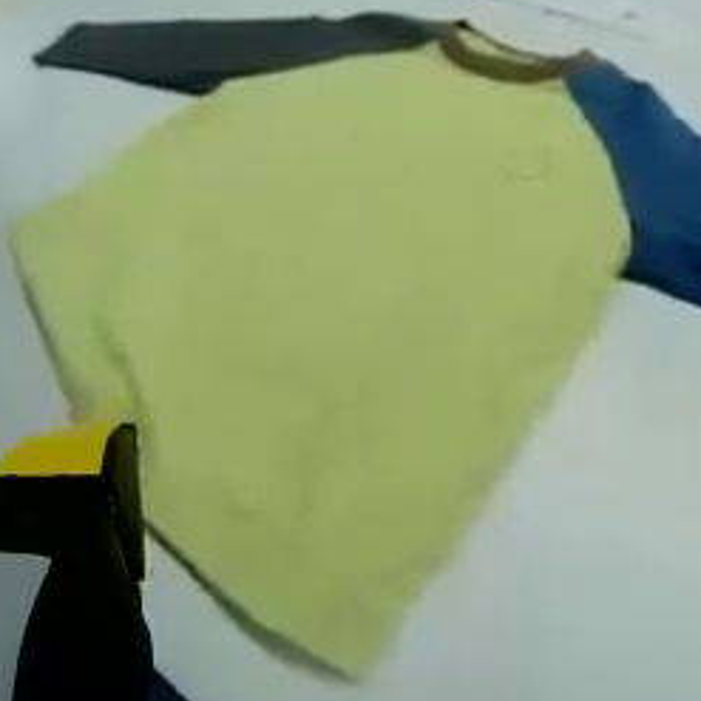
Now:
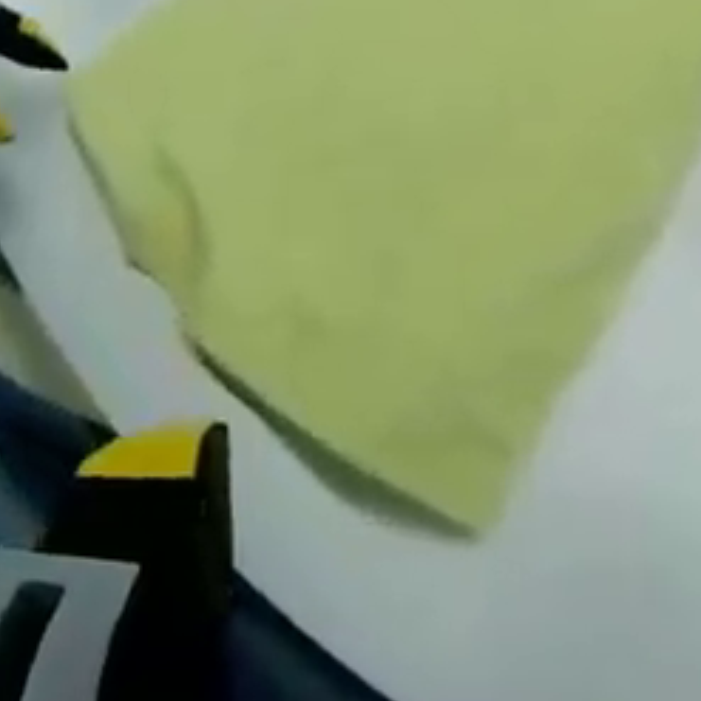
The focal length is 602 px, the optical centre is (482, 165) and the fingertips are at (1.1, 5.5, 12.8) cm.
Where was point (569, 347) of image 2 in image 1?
[437, 545]
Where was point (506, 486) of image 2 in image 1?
[379, 645]
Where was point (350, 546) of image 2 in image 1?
[255, 672]
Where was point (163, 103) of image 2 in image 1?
[106, 270]
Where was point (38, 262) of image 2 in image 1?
out of view
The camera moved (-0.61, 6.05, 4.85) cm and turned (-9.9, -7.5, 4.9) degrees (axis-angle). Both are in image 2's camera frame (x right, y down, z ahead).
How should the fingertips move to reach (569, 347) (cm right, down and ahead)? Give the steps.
Match in image 1: (437, 545)
Lens distortion: too large to triangulate
Depth by eye ≈ 16.6 cm
Right of the camera ≈ 2.5 cm
Down from the camera ≈ 5.2 cm
Offset = (right, down, depth) − fingertips = (2.5, 5.2, 16.6) − (1.1, 5.5, 12.8) = (1.4, -0.3, 3.8) cm
Between the fingers? no
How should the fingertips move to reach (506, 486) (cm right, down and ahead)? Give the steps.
Match in image 1: (379, 645)
Lens distortion: too large to triangulate
Depth by eye ≈ 14.7 cm
Right of the camera ≈ 0.6 cm
Down from the camera ≈ 8.7 cm
Offset = (right, down, depth) − fingertips = (0.6, 8.7, 14.7) − (1.1, 5.5, 12.8) = (-0.5, 3.2, 1.9) cm
Between the fingers? no
